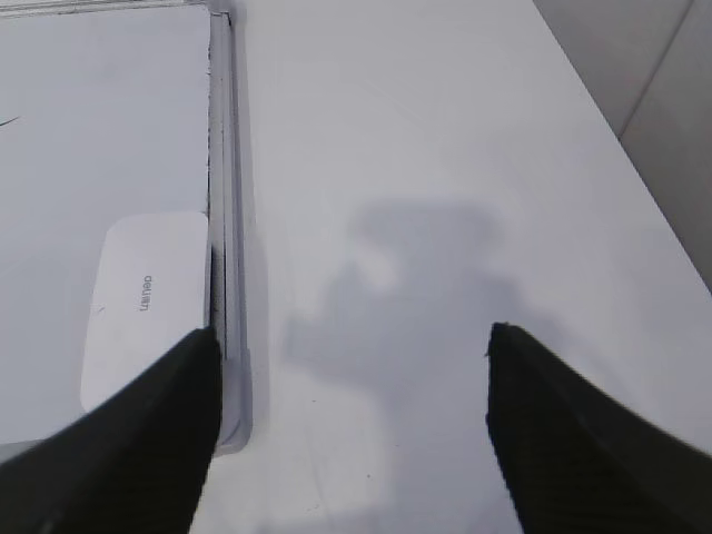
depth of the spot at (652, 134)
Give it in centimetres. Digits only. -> 74.0
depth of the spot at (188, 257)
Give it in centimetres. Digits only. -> 32.5
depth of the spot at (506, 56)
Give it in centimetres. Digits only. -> 51.4
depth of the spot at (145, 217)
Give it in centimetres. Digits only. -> 35.0
